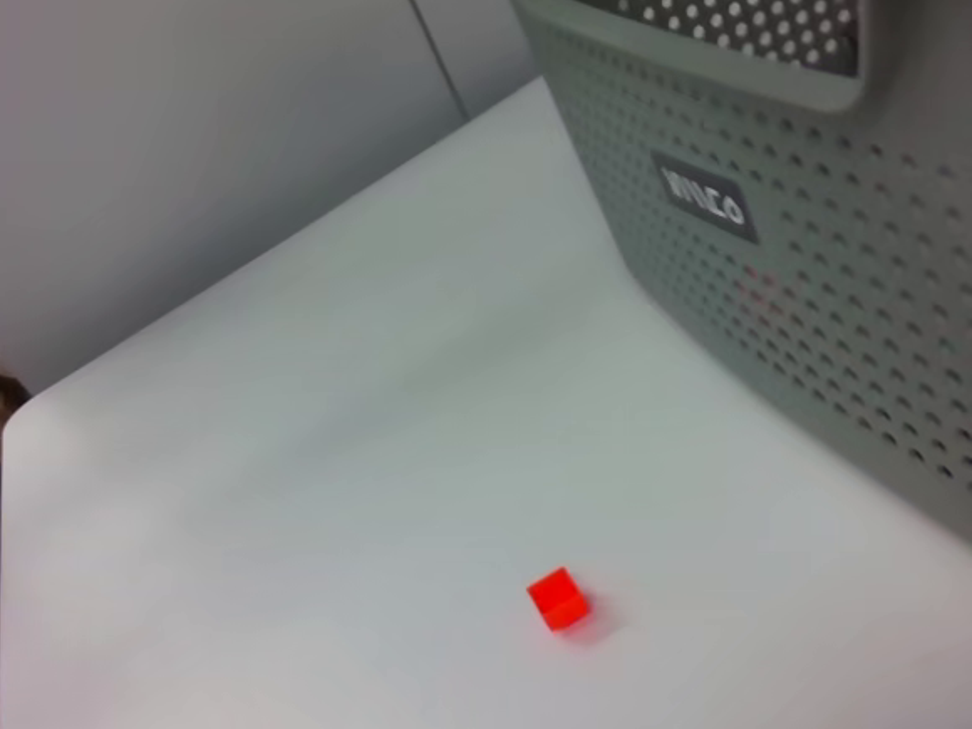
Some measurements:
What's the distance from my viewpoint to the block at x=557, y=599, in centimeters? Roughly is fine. From the lens, the block at x=557, y=599 is about 34cm away.
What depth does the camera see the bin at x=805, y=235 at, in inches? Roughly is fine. Seen from the camera, the bin at x=805, y=235 lies at a depth of 11in.
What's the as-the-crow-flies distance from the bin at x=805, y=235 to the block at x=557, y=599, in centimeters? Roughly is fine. Between the bin at x=805, y=235 and the block at x=557, y=599, the distance is 14cm.
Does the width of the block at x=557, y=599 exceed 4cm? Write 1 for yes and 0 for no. 0
